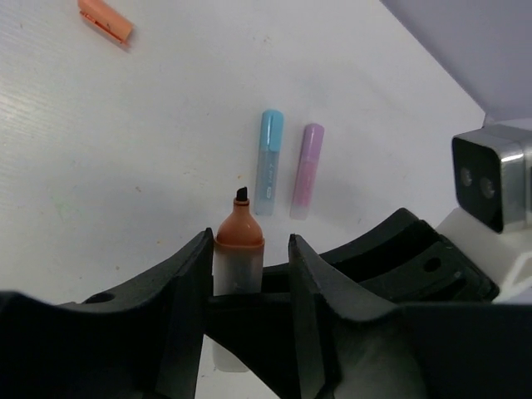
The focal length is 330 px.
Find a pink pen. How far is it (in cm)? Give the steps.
Position in the image: (312, 136)
Opposite edges: (297, 218), (315, 124)
Apparent size = √((315 − 297)² + (218 − 124)²) = 96 px
Physical size ≈ 11.8 cm
Distance from the camera = focal length × physical size / apparent size = 330 × 11.8 / 96 = 40.6 cm
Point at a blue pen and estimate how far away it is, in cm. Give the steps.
Position in the image: (272, 124)
Opposite edges: (264, 214), (273, 110)
Apparent size = √((273 − 264)² + (214 − 110)²) = 104 px
Physical size ≈ 11.7 cm
Distance from the camera = focal length × physical size / apparent size = 330 × 11.7 / 104 = 37.1 cm
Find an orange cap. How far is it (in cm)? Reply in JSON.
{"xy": [95, 12], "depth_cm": 25.0}
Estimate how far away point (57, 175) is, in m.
0.27
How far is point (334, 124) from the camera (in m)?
0.43
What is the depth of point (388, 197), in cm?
51.2
